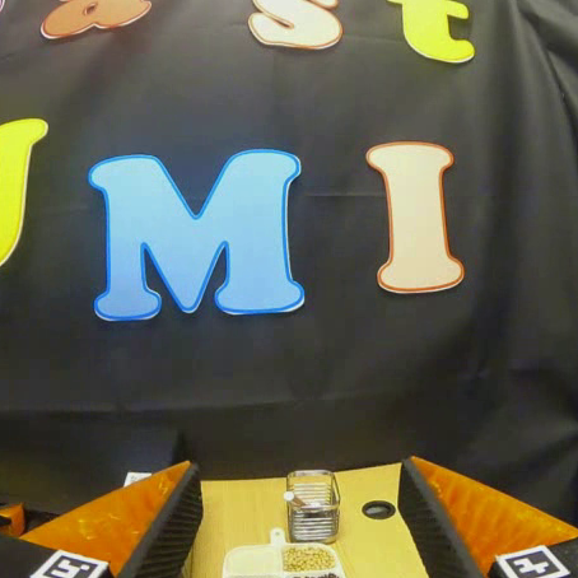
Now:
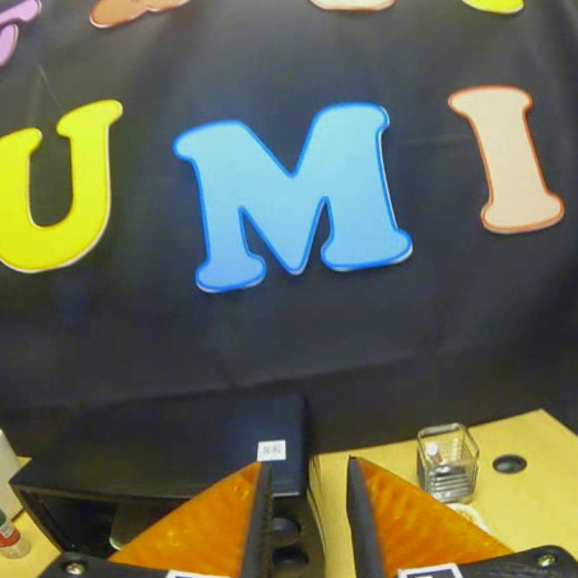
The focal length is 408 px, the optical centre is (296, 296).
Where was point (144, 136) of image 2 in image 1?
[66, 159]
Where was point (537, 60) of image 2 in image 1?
[472, 117]
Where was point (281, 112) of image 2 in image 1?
[198, 151]
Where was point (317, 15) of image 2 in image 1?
[256, 50]
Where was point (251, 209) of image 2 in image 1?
[153, 246]
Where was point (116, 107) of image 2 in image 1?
[42, 126]
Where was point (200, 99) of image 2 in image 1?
[123, 128]
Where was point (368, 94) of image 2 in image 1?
[288, 140]
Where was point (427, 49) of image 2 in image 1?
[359, 96]
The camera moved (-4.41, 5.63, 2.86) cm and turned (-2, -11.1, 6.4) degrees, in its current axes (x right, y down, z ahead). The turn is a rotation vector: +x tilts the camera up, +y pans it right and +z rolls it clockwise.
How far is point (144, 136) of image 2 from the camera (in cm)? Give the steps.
In image 1: (66, 159)
Lens distortion: too large to triangulate
Depth by eye ~ 57.4 cm
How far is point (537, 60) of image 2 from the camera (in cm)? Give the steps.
In image 1: (472, 117)
Lens distortion: too large to triangulate
Depth by eye ~ 54.1 cm
